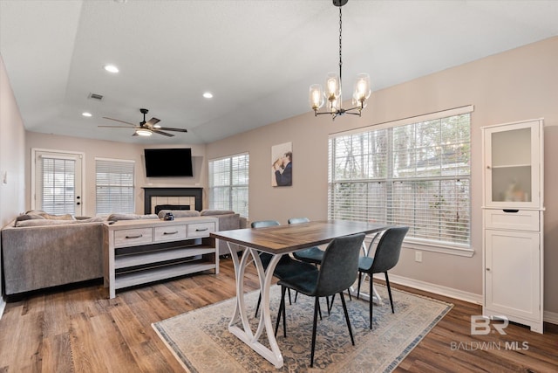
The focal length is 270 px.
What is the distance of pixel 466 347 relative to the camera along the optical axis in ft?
6.76

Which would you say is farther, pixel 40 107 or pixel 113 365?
pixel 40 107

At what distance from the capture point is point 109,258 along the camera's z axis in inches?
120

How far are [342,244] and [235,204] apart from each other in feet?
15.9

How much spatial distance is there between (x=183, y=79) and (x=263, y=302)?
10.5ft

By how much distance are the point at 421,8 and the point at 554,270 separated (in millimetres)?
2598

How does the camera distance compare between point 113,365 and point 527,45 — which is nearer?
point 113,365

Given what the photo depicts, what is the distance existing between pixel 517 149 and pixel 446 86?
1062 millimetres

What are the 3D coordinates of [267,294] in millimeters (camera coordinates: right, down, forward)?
(-84, 774, 1918)

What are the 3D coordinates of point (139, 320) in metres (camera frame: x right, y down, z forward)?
(-1.31, 1.24, 2.50)

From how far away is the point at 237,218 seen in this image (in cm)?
477

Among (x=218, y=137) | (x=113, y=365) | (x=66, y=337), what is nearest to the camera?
(x=113, y=365)

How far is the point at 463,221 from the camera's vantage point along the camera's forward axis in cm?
297

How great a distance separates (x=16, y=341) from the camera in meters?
2.12

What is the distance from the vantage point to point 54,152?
625 centimetres

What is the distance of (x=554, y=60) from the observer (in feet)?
7.93

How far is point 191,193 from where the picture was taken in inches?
297

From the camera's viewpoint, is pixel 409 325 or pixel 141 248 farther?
pixel 141 248

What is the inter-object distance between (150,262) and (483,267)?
3628 mm

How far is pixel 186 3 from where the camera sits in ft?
7.22

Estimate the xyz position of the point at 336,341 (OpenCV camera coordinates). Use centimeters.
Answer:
(46, 124, 214)

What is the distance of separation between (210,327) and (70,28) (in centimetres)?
297

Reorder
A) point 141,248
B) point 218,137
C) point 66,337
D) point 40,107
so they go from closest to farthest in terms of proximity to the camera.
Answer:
point 66,337 < point 141,248 < point 40,107 < point 218,137
